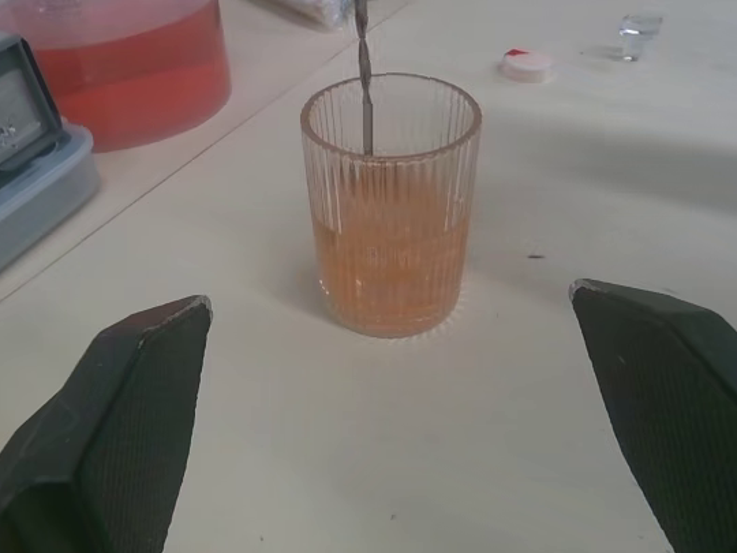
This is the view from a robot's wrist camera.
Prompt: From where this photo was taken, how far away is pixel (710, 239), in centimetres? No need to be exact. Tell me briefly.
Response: Pixel (710, 239) has a depth from the camera of 28 centimetres.

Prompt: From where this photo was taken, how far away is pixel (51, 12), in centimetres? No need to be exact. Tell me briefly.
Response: Pixel (51, 12) has a depth from the camera of 29 centimetres.

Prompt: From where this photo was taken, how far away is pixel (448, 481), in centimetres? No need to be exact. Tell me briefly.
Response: Pixel (448, 481) has a depth from the camera of 19 centimetres.

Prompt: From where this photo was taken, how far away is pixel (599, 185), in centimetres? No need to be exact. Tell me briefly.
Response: Pixel (599, 185) has a depth from the camera of 31 centimetres.

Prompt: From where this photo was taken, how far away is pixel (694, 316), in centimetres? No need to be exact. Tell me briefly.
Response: Pixel (694, 316) has a depth from the camera of 8 centimetres.

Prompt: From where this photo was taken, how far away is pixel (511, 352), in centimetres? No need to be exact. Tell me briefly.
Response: Pixel (511, 352) has a depth from the camera of 23 centimetres.

